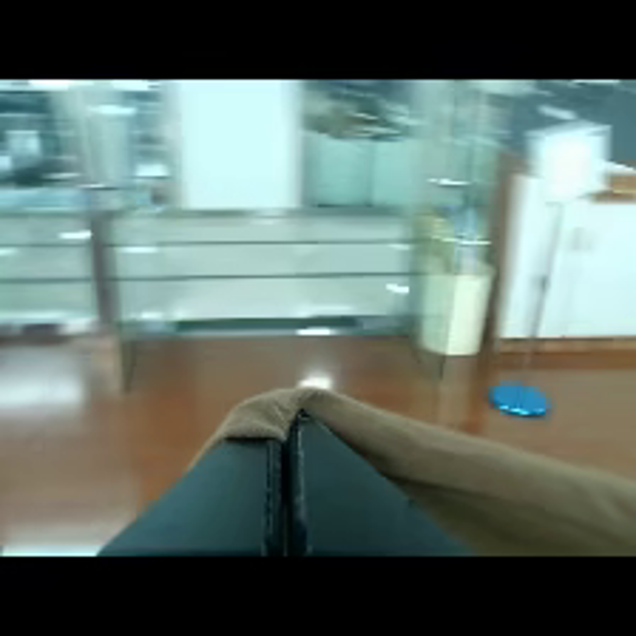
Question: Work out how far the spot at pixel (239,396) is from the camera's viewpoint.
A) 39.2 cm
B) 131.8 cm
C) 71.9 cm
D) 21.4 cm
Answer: B)

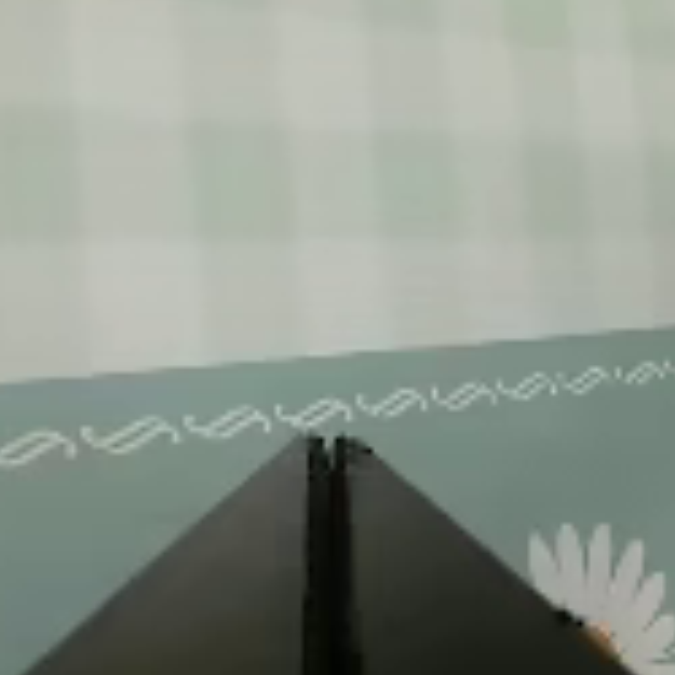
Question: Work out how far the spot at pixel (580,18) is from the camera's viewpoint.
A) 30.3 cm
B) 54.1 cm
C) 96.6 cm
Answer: B)

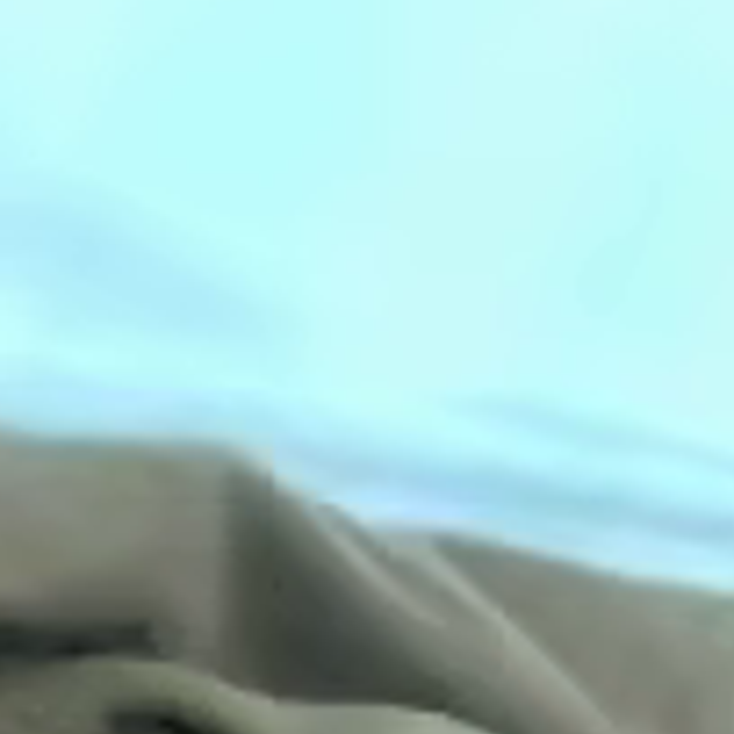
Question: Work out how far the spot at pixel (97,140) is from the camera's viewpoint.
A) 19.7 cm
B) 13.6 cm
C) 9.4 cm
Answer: A)

